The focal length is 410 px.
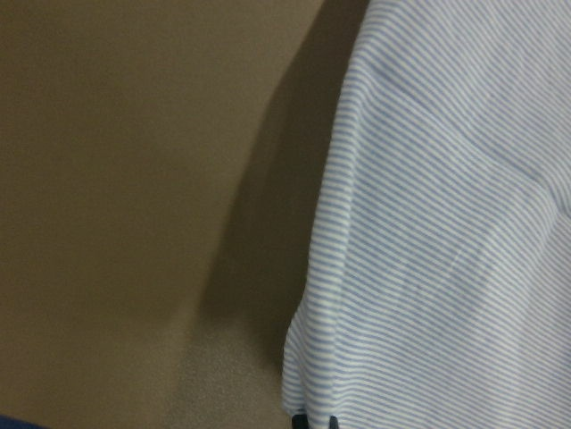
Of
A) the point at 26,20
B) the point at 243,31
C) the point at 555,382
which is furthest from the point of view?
the point at 555,382

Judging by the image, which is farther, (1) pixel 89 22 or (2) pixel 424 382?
(2) pixel 424 382

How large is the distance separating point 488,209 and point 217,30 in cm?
13.0

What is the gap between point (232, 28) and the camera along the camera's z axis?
0.470ft

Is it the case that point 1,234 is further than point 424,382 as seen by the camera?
No

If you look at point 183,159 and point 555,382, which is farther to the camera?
point 555,382

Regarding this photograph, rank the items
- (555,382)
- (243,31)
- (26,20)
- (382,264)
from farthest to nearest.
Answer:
(555,382), (382,264), (243,31), (26,20)

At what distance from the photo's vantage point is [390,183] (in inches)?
6.37

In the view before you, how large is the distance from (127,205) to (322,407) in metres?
0.09

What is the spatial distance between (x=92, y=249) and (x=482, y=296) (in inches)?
6.31

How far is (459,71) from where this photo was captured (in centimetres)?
16.4

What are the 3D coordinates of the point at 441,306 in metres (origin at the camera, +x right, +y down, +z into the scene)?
(0.067, 0.038, 0.178)

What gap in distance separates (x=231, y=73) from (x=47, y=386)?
125 mm

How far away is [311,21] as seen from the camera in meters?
0.15

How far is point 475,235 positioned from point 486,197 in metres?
0.02

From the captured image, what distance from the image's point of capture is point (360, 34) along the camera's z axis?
149 mm

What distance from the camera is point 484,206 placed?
0.18 meters

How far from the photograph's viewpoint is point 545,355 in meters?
0.21

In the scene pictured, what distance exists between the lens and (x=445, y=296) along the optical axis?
0.18 m

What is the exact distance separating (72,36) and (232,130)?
0.186 ft

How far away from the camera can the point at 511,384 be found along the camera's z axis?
203 millimetres

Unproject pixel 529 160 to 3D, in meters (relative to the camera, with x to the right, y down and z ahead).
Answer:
(0.108, -0.025, 0.184)

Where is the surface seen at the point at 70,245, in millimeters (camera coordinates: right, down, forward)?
(-71, 9, 137)
